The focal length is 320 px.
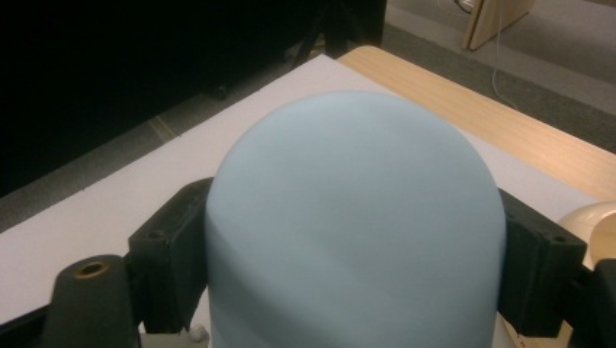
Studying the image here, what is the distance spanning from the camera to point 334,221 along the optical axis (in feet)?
0.22

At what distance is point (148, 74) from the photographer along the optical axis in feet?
3.27

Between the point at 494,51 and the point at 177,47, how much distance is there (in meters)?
1.52

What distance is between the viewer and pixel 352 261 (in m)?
0.07

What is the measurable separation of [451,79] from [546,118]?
437mm

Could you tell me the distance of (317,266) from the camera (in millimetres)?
67

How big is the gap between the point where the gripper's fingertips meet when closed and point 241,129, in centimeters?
31.6

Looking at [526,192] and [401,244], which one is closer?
[401,244]

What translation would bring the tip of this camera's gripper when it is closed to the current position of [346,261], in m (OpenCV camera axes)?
(-0.001, 0.010, -0.045)

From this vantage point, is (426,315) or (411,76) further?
(411,76)

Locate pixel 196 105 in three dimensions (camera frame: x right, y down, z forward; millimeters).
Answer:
(-512, -326, 1465)

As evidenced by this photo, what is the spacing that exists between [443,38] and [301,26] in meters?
0.89

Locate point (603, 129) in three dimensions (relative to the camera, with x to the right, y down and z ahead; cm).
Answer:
(116.9, -17.9, 123.4)

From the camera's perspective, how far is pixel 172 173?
14.58 inches

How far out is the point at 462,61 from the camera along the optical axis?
1.59 meters

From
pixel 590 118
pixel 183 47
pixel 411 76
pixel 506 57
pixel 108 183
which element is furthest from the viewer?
pixel 506 57

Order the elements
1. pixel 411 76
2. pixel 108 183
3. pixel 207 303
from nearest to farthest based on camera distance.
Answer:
pixel 207 303 < pixel 108 183 < pixel 411 76

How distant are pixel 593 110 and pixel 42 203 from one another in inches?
87.87

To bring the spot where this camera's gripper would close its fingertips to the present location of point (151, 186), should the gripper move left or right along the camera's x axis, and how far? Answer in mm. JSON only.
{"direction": "left", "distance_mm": 187}

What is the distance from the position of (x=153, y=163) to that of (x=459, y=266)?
387 mm

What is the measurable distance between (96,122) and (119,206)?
2.568 feet

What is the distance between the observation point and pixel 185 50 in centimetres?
103.5

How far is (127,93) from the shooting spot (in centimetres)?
97.8

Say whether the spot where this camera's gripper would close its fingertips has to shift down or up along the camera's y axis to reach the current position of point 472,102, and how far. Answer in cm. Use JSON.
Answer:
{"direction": "up", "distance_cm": 10.8}

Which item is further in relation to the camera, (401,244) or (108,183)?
(108,183)

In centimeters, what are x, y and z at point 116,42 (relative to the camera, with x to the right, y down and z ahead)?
(-53.6, -37.5, 88.3)

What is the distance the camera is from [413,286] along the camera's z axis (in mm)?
66
